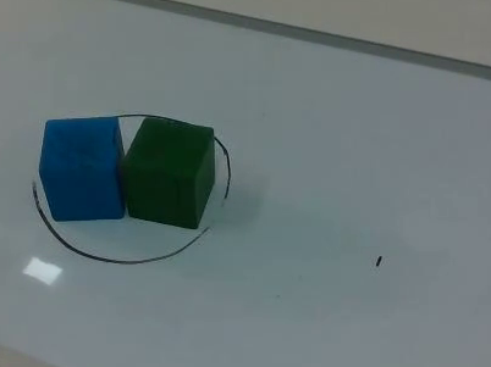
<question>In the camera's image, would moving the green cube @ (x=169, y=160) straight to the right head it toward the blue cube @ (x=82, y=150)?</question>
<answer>no</answer>
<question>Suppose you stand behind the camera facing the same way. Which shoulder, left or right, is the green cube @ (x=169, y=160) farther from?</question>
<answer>right</answer>
